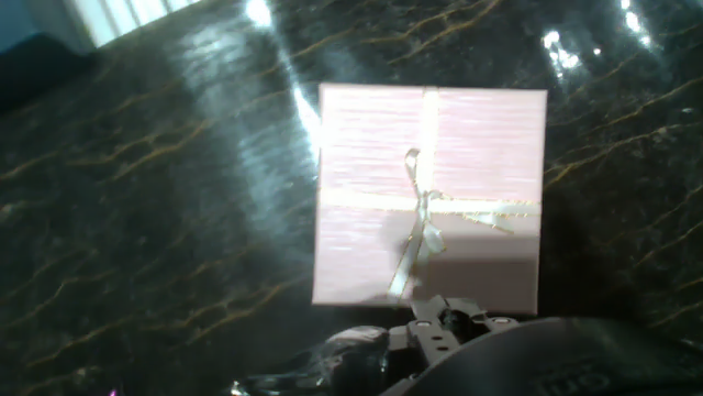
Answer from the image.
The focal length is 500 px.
### Give me the range from the camera to the surface at <282, 64>. Tell me briefly.
I'd say 0.401 metres.

### Looking at this photo, what's the depth of the surface at <548, 217>? Tell me briefly.
Approximately 0.408 metres.

### which of the surface at <450, 245> and the surface at <213, 371> does the camera see from farther away
Tell me briefly.
The surface at <213, 371>, by depth.

### How far from the camera would you say the surface at <338, 312> is? Tell me briefly.
Estimated at 0.408 metres.

### Pick the nearer of the surface at <369, 208> and the surface at <175, 276>. Tell me briefly.
The surface at <369, 208>.

### For the log: distance between the surface at <282, 64> and the surface at <338, 312>? Tell me briefly.
Roughly 0.207 metres in a straight line.

### Using depth, how far is the surface at <450, 245> from the surface at <175, 276>? Tell me briefly.
0.226 metres or so.

### How far is the surface at <548, 217> to the surface at <369, 208>? Tell me briefly.
Just about 0.167 metres.

